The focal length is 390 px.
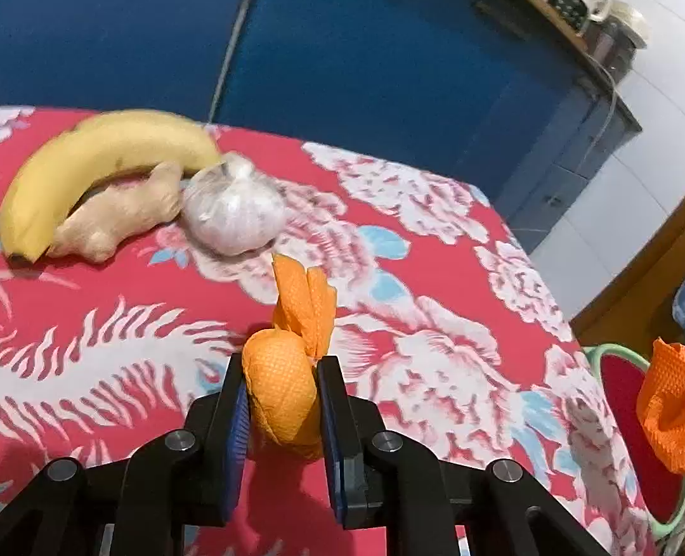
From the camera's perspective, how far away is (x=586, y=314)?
1164mm

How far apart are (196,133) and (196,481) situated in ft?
0.659

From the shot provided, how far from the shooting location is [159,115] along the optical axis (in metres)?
0.199

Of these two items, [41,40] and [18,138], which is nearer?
[18,138]

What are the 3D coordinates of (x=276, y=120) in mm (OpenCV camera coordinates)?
(-80, -199, 463)

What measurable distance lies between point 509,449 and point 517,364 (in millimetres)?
68

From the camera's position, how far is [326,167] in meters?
0.301

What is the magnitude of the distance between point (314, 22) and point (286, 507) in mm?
446

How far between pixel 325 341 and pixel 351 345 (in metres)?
0.062

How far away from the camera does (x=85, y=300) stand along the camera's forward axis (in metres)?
0.143

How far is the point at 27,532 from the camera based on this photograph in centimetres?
4.2

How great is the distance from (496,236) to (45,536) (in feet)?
1.251

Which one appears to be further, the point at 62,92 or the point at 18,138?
the point at 62,92

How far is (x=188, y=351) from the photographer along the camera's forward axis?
0.152 metres

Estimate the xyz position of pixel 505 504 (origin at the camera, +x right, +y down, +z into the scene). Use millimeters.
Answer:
(33, 44, 63)

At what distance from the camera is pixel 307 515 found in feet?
0.422

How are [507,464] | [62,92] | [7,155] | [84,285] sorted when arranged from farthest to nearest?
[62,92] → [7,155] → [84,285] → [507,464]

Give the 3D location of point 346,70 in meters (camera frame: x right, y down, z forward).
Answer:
(0.012, -0.259, 0.445)

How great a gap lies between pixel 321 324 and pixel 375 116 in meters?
0.467

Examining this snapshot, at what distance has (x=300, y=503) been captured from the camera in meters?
0.131

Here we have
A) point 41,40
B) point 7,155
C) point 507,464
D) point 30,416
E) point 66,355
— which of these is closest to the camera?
point 507,464

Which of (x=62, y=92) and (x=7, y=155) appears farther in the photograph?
(x=62, y=92)

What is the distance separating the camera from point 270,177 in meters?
0.259
